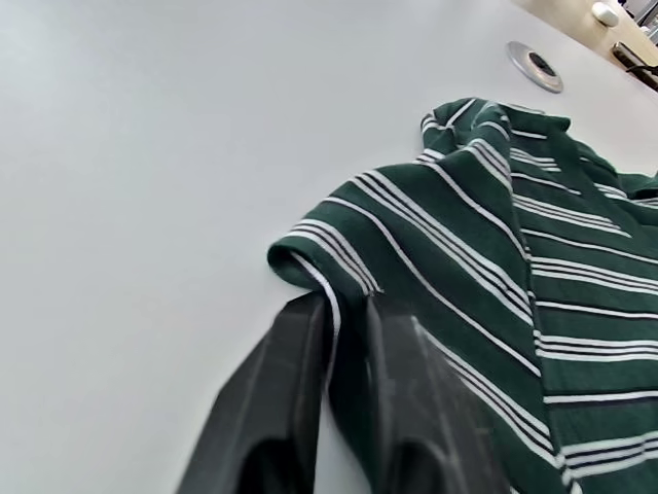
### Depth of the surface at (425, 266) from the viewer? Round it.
11 cm

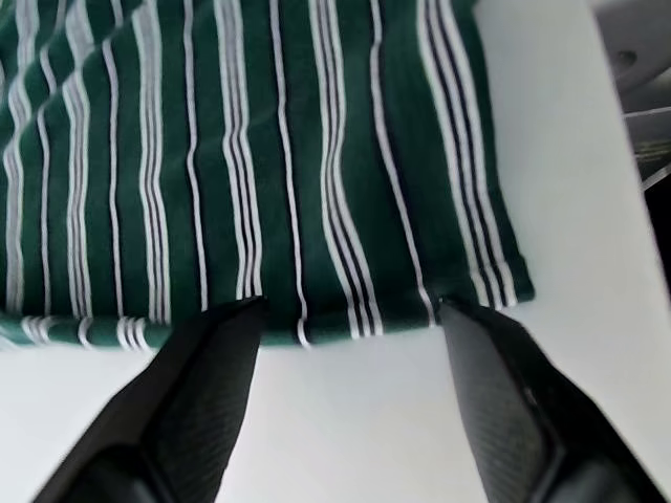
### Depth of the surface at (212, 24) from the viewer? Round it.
13 cm

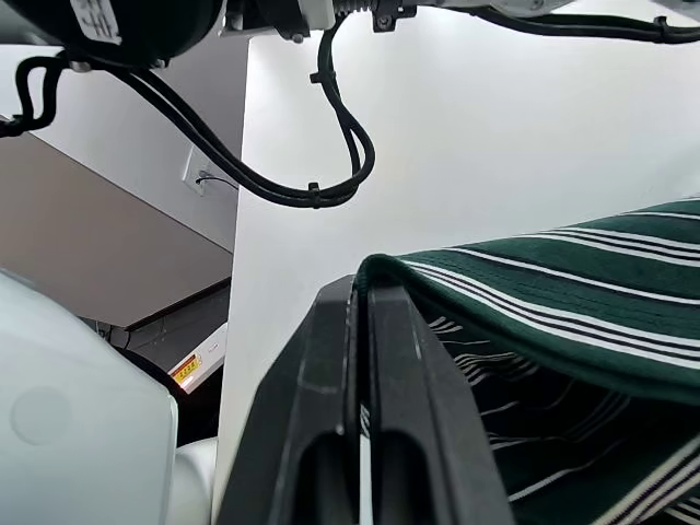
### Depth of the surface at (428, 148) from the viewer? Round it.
28 cm

